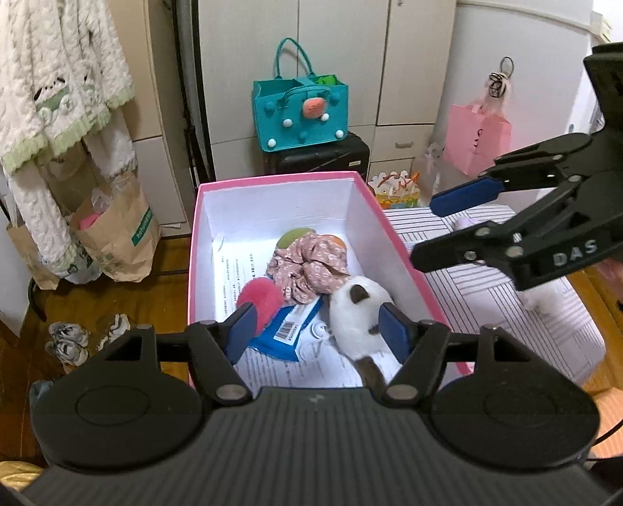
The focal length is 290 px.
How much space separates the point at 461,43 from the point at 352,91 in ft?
1.85

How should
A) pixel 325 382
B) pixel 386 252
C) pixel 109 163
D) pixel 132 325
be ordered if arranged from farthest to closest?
pixel 132 325, pixel 109 163, pixel 386 252, pixel 325 382

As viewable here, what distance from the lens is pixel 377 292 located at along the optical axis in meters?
0.27

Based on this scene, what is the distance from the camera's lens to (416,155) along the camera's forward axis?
51.62 inches

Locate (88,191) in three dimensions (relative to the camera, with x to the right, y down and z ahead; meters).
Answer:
(-0.895, -0.194, 0.884)

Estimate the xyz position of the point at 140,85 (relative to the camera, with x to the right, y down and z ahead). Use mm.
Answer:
(-616, -549, 788)

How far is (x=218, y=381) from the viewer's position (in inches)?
2.49

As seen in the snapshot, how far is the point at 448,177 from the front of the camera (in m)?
1.18

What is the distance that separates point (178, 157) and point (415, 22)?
1.11 m

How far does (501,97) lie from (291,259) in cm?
98.6

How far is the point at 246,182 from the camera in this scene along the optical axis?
33.7 centimetres

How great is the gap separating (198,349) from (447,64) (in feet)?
4.62

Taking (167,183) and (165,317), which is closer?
(165,317)

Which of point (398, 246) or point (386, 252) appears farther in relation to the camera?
point (386, 252)

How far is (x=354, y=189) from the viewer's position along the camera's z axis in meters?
0.37

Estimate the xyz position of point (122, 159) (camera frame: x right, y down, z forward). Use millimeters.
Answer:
(-703, -299, 872)

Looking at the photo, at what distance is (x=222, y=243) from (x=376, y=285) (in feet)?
0.72

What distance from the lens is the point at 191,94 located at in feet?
3.17

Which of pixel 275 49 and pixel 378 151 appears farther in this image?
pixel 378 151

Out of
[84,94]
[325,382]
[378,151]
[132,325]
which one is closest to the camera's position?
[325,382]

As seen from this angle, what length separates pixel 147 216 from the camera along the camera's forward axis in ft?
3.12

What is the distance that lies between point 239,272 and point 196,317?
14.7cm

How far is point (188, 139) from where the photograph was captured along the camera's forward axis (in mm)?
1127
